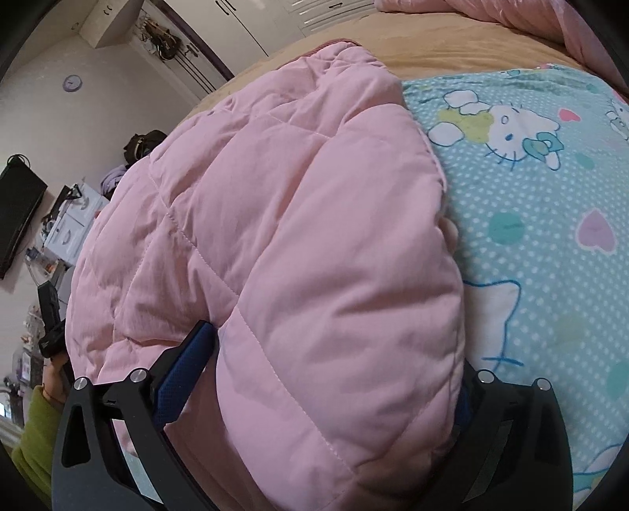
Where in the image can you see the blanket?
[542, 244]

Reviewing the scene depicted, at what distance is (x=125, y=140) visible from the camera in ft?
5.27

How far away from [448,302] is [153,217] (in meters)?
0.13

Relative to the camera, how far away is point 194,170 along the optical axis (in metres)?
0.10

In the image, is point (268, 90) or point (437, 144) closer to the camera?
point (268, 90)

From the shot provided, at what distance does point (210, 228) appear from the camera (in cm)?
9.6

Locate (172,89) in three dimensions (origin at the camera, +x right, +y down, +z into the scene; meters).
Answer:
(-1.813, -2.172, 2.137)

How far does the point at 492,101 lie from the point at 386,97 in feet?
0.48

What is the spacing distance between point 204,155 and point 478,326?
6.01 inches

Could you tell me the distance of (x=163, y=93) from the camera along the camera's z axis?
6.596 ft

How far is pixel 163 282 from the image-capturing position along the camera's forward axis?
9.5 centimetres

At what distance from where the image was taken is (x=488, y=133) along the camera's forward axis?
0.403 feet

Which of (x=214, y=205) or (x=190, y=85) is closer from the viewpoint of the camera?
(x=214, y=205)

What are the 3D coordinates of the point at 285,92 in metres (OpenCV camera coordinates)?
(-0.016, -0.094, 0.113)

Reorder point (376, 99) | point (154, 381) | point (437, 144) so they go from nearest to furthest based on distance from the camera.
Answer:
point (154, 381)
point (376, 99)
point (437, 144)

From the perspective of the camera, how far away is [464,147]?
0.13 meters

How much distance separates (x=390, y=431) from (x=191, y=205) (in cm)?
11.4

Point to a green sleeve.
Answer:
[35, 440]

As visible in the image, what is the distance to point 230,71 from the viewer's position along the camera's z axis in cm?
174.8
